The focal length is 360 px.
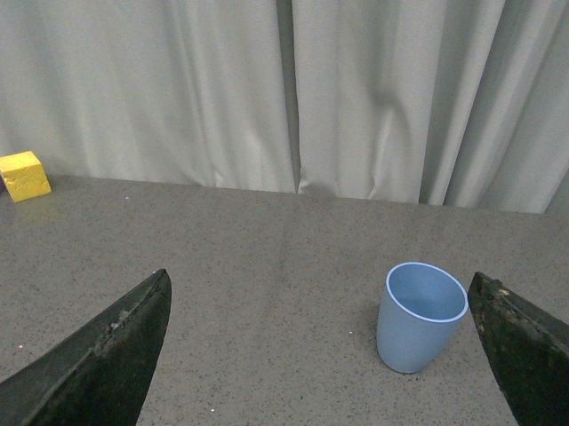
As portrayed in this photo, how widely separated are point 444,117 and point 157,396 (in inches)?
23.52

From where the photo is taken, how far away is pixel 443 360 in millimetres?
393

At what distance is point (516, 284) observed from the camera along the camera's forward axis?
523 millimetres

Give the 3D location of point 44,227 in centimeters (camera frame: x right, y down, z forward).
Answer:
(-37.7, 1.5, 55.5)

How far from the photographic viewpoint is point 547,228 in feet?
2.15

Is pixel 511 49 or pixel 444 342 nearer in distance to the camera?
pixel 444 342

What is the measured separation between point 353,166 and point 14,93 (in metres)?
0.60

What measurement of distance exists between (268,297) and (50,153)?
0.52 metres

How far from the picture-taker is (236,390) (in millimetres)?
356

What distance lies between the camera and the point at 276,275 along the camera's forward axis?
1.628 feet

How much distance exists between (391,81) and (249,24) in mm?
237

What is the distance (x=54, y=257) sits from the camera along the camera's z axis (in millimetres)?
496

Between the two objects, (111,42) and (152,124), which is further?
(152,124)

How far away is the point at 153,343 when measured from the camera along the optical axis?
3.38 inches

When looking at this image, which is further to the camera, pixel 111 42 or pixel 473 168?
pixel 473 168

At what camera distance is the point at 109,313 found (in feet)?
0.25

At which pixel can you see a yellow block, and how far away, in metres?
[24, 175], 0.598 metres

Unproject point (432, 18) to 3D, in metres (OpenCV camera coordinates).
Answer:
(0.211, -0.285, 0.500)
